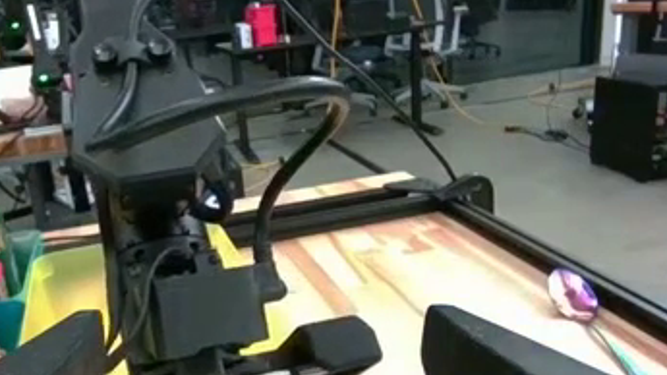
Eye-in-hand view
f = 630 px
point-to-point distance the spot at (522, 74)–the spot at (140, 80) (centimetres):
565
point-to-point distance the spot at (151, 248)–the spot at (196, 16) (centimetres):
464
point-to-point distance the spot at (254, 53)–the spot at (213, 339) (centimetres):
449
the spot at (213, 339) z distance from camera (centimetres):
25
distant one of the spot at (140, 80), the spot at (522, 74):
spot at (522, 74)
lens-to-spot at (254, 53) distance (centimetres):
458
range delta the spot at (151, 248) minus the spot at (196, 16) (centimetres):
-436
